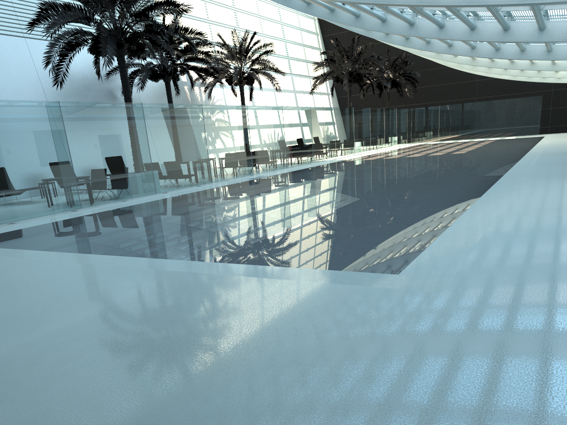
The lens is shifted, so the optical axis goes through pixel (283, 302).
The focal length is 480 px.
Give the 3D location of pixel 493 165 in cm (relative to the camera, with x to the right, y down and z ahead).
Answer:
(678, -441, 1559)

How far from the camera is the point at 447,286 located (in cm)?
434

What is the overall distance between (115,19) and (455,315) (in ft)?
43.2

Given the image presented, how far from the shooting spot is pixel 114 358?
11.2 feet

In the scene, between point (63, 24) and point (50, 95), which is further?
point (50, 95)

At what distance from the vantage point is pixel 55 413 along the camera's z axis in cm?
276

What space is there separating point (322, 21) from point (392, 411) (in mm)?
45372

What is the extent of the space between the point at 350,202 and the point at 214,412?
8.29 m

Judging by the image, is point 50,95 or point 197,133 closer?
point 197,133

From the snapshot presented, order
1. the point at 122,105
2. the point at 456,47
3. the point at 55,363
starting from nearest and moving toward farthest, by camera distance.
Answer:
the point at 55,363 → the point at 122,105 → the point at 456,47

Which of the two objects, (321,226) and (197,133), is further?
(197,133)

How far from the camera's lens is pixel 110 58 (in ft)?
43.4

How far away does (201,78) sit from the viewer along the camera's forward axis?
74.1ft

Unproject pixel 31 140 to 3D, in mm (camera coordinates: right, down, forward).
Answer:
(-5964, -3833, 11416)

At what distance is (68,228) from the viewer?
9.84 meters

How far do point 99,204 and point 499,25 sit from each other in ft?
42.2

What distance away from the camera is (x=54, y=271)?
6.10 metres

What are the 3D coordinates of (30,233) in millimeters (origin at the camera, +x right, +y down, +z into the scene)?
(-5066, -1384, 9675)

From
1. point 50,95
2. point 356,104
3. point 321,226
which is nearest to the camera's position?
point 321,226

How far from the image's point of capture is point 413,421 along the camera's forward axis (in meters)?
2.40

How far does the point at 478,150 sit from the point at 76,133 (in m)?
19.0

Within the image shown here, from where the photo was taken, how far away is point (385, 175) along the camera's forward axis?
15.3 meters

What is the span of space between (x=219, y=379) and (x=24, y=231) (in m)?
8.85
